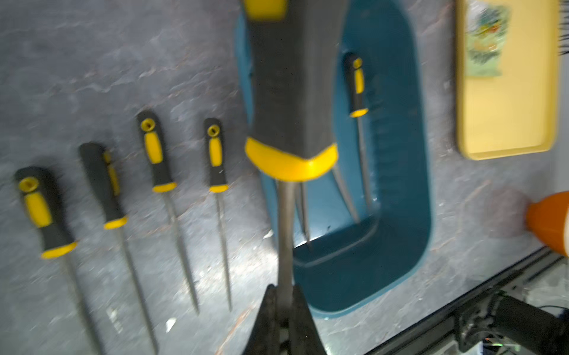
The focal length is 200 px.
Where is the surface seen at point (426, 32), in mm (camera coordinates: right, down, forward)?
(197, -187, 270)

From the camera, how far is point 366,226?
24.8 centimetres

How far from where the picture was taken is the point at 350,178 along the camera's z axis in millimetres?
238

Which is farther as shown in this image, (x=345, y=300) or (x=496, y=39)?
(x=496, y=39)

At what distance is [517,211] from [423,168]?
0.364m

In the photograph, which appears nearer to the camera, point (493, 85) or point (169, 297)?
point (169, 297)

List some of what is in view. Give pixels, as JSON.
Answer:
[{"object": "file", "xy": [289, 91]}]

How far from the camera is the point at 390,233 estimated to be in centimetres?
23.2

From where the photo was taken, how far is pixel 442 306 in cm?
32.3

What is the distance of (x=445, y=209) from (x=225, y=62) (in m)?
0.359

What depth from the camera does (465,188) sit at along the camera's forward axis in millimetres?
320

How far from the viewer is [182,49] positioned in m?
0.173

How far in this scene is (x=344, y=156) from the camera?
23.3 cm

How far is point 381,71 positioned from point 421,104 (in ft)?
0.173

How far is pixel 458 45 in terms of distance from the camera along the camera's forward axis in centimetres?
28.6

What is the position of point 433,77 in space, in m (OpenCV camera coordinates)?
(0.214, -0.135, 0.280)

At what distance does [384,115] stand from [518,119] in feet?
1.091

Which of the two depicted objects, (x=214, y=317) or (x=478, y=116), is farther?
(x=478, y=116)
